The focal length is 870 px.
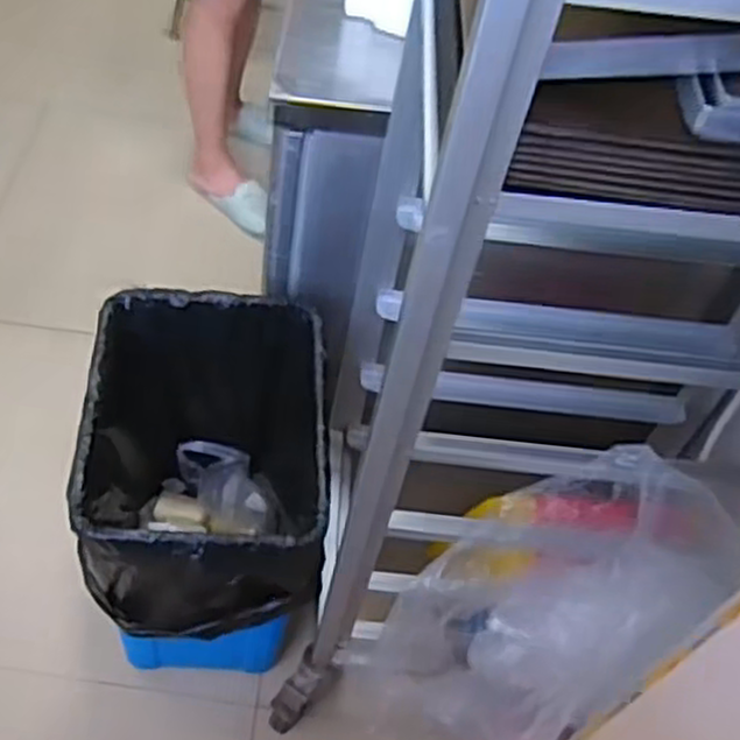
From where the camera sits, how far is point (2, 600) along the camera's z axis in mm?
1443

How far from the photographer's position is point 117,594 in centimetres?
118.5

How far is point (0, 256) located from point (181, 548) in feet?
4.12

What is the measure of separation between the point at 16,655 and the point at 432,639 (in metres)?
0.77

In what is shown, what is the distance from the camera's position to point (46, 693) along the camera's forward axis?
1.39 meters

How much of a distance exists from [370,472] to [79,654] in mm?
790

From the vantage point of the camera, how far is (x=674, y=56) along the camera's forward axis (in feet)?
2.57

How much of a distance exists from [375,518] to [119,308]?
56.2 centimetres

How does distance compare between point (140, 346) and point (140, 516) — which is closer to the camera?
point (140, 346)

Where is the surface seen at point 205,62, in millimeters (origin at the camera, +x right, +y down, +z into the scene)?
(-394, -703, 2151)

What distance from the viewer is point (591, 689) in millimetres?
881

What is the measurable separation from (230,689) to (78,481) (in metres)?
0.56

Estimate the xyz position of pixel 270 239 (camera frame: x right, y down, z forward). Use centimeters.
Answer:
(-16.1, -19.9, 142.0)

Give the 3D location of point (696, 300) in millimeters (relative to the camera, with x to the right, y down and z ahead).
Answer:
(556, -108, 1646)

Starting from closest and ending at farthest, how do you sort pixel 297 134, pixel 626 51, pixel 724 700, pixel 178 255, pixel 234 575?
pixel 724 700 → pixel 626 51 → pixel 234 575 → pixel 297 134 → pixel 178 255

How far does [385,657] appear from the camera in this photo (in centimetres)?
113.5

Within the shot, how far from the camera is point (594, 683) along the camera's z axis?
2.878ft

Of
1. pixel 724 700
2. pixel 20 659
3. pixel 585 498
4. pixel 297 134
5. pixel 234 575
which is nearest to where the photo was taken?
pixel 724 700

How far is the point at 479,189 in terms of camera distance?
69.6cm

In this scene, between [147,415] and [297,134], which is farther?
[147,415]

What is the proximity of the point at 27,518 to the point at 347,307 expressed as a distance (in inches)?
27.48

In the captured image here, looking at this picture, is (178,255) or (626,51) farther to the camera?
(178,255)

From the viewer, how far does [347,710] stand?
1404 mm
